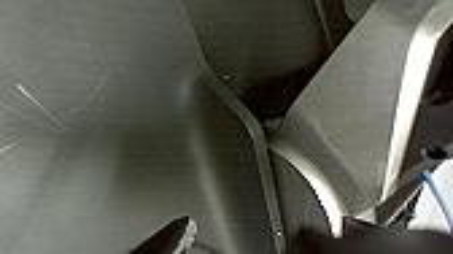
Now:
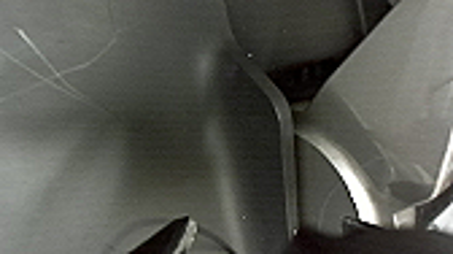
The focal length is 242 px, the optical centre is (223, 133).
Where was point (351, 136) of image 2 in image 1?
[316, 148]
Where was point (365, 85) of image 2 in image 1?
[321, 104]
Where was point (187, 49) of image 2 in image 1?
[167, 83]
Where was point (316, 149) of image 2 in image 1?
[289, 163]
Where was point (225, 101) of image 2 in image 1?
[205, 125]
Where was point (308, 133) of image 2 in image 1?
[280, 147]
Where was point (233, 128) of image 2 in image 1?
[214, 148]
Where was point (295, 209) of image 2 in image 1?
[277, 215]
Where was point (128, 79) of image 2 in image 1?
[116, 116]
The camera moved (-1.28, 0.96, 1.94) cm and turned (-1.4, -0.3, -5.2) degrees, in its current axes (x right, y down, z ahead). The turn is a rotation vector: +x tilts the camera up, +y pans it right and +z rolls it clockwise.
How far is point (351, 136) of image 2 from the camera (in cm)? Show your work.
Match in image 1: (316, 148)
Lens distortion: small
Without the rotation = (316, 148) rotated by (1.4, 0.3, 5.2) degrees = (316, 151)
Shift in x = 316 − 351 = -35 px
Pixels from centre = 316 − 223 = 93 px
Depth = (focal length × move right − pixels from centre × move ahead) ÷ shift = (242 × (-1.28) − 93 × 1.94) ÷ (-35) = (-309.76 − 180.42) ÷ (-35) = -490.18 ÷ (-35) = 14.0 cm
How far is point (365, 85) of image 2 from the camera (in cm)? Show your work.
Match in image 1: (321, 104)
Lens distortion: small
Without the rotation = (321, 104) rotated by (1.4, 0.3, 5.2) degrees = (325, 107)
Shift in x = 325 − 365 = -40 px
Pixels from centre = 325 − 223 = 102 px
Depth = (focal length × move right − pixels from centre × move ahead) ÷ shift = (242 × (-1.28) − 102 × 1.94) ÷ (-40) = (-309.76 − 197.88) ÷ (-40) = -507.64 ÷ (-40) = 12.7 cm
